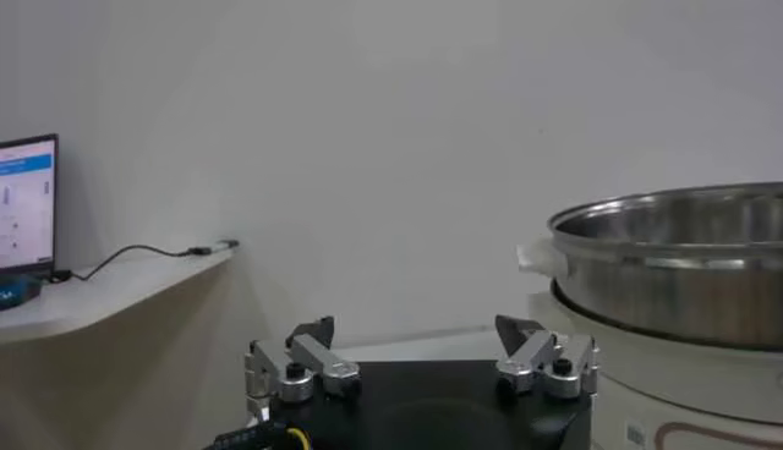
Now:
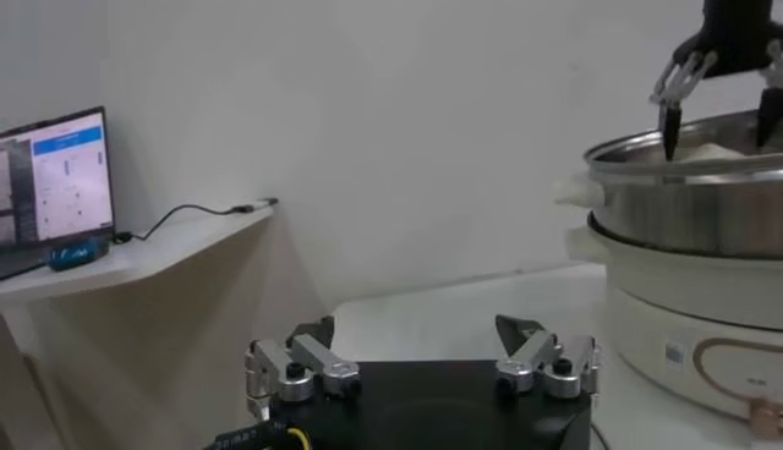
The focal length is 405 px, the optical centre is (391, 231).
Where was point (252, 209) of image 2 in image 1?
[210, 252]
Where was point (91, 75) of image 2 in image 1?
[47, 101]
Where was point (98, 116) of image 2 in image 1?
[50, 144]
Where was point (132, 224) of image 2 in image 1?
[74, 261]
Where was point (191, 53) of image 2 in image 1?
[159, 88]
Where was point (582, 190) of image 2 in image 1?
[546, 258]
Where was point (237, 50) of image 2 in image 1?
[208, 90]
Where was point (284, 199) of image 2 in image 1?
[245, 242]
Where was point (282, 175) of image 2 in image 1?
[244, 218]
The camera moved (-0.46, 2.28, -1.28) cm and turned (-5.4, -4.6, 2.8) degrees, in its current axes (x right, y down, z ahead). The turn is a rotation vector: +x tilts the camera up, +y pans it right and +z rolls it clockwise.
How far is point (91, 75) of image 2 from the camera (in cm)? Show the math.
Match in image 1: (47, 101)
Lens distortion: small
With the camera's turn undone = (47, 101) rotated by (5.4, 4.6, -2.8) degrees = (83, 83)
Shift in x = 83 - 91 = -8 px, too small to triangulate
Depth by eye ≈ 76.3 cm
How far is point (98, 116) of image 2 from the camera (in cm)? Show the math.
Match in image 1: (50, 144)
Lens distortion: small
With the camera's turn undone = (50, 144) rotated by (5.4, 4.6, -2.8) degrees = (91, 125)
Shift in y = 125 - 116 = 9 px, too small to triangulate
Depth by eye ≈ 77.0 cm
